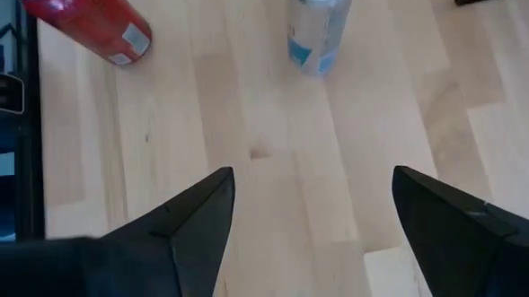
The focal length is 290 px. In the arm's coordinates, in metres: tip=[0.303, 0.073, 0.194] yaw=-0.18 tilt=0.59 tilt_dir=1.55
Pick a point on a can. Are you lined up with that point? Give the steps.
Can: at (74, 0)
Going straight down, the gripper lands at: (317, 194)
Gap right in the image ≈ -0.192 m
Gap up in the image ≈ 0.151 m
Image right, in the arm's axes = (cos(yaw), sin(yaw)) = (cos(-0.18), sin(-0.18)) = (0.984, -0.179)
Image up, in the arm's axes = (-sin(yaw), cos(yaw)) = (0.179, 0.984)
Move = gap right * image right + gap up * image up = -0.192 * (0.984, -0.179) + 0.151 * (0.179, 0.984) = (-0.162, 0.183) m
Goal = tip + move = (0.303, 0.073) + (-0.162, 0.183) = (0.141, 0.256) m
Distance to move = sqrt((-0.162)^2 + 0.183^2) = 0.244 m
Lined up (within 0.02 m)? 0.244 >= 0.02, so no
